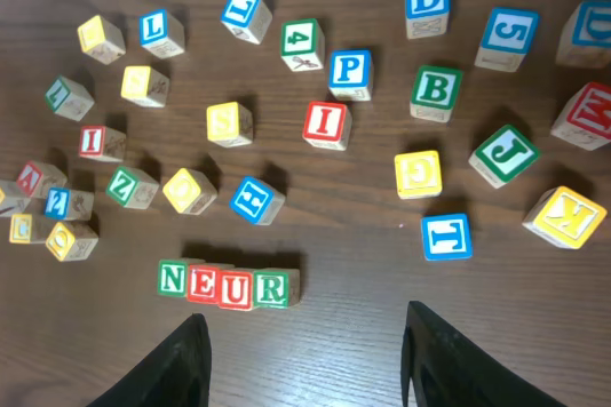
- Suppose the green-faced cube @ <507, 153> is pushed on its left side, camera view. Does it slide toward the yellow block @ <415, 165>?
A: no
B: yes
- A: no
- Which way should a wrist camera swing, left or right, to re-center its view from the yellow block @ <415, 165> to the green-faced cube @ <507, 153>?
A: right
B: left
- A: right
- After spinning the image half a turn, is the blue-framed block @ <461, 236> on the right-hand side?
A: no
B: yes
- A: no
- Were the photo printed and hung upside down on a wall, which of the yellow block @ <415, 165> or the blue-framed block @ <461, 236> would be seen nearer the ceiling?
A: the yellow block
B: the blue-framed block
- B: the blue-framed block
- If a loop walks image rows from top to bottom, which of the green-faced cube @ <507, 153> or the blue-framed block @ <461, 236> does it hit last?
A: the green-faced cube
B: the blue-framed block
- B: the blue-framed block
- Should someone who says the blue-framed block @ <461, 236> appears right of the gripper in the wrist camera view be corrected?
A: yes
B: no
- B: no
